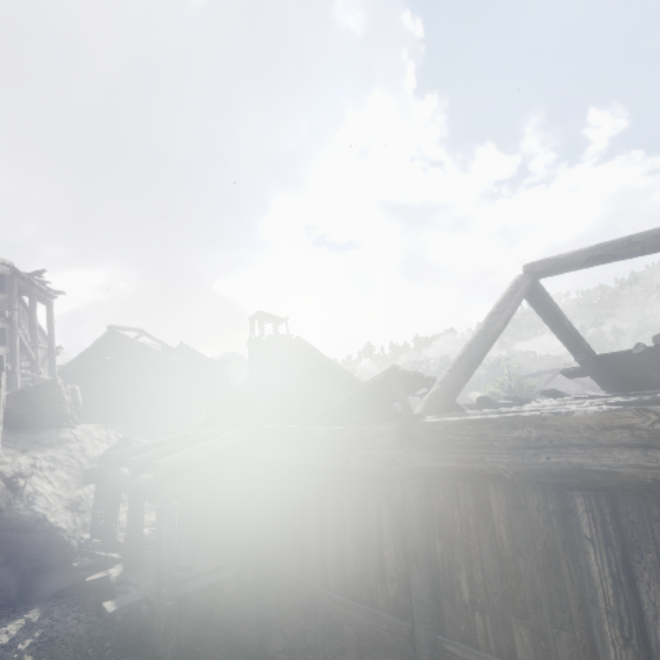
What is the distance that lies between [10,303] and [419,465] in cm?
2398

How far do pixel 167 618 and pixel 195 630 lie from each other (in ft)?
10.3

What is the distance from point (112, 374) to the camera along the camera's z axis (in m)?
34.9

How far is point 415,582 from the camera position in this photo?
21.0ft

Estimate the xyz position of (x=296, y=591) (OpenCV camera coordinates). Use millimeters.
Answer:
(-689, 5168, 8546)

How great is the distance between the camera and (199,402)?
41043 millimetres

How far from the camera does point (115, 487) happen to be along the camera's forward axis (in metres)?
11.7

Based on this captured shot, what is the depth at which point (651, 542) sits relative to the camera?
14.9 ft

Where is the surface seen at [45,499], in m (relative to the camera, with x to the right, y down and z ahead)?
(-9.28, 5.57, 13.38)

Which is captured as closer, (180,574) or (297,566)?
(297,566)

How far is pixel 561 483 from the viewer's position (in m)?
5.16

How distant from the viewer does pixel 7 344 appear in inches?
828

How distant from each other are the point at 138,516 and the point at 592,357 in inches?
474

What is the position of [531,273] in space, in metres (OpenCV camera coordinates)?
(4.53, -1.27, 10.44)

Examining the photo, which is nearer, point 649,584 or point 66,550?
point 649,584

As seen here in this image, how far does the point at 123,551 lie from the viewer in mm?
11607

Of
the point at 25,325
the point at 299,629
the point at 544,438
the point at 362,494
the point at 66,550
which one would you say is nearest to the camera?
the point at 544,438

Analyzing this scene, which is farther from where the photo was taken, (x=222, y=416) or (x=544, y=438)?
(x=222, y=416)

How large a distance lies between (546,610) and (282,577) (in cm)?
539

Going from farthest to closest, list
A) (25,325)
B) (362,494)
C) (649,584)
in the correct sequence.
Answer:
1. (25,325)
2. (362,494)
3. (649,584)

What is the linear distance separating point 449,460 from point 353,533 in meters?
2.53

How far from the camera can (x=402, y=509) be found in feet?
22.5

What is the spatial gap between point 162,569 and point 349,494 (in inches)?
165
